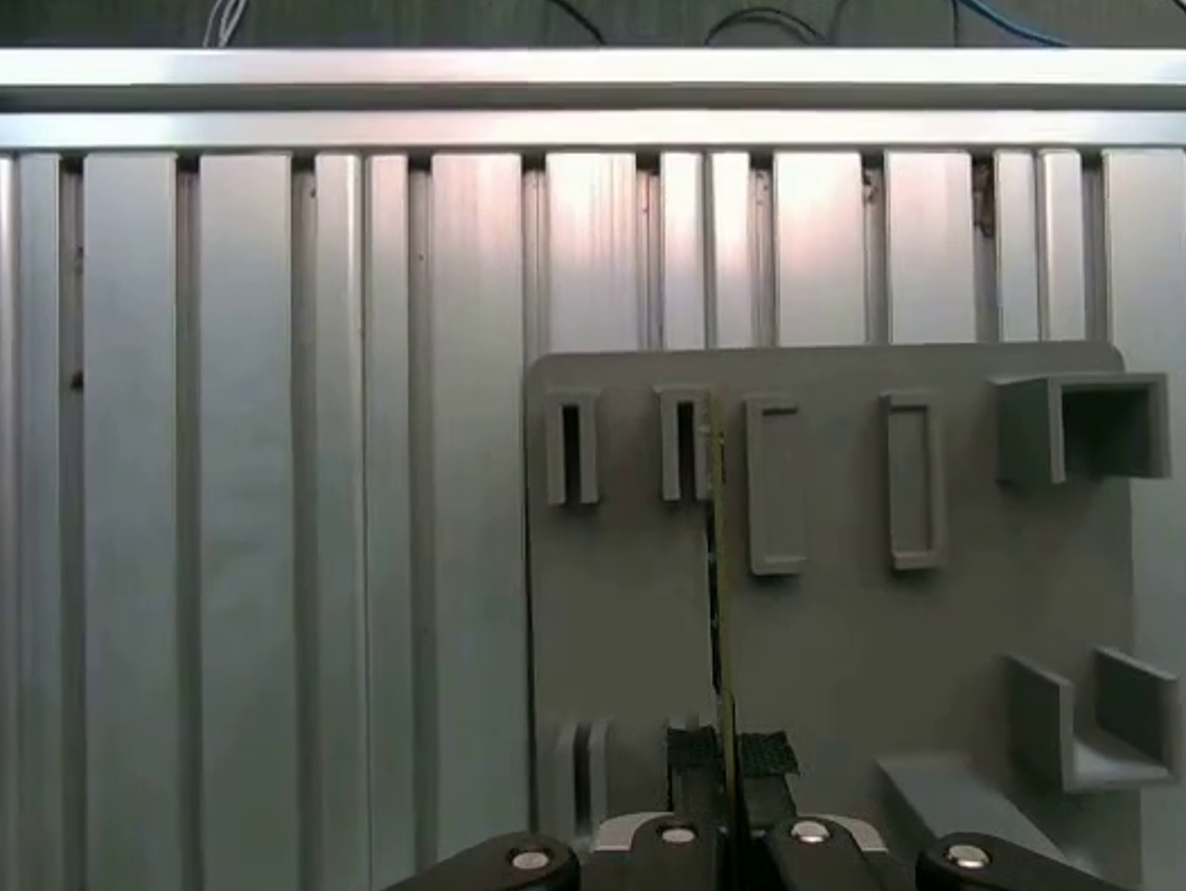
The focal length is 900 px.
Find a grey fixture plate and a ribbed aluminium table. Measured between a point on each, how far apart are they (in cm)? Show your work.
Grey fixture plate: at (853, 689), depth: about 30.4 cm
Ribbed aluminium table: at (246, 553), depth: about 30.3 cm
Difference in the image plane: about 21.2 cm
Depth difference = 30.4 - 30.3 = 0.1 cm
Straight-line distance = sqrt(difference in the image plane^2 + depth difference^2) = sqrt(21.2^2 + 0.1^2) = 21.2 cm
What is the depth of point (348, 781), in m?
0.303
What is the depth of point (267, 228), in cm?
30.6
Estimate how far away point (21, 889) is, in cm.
29.9
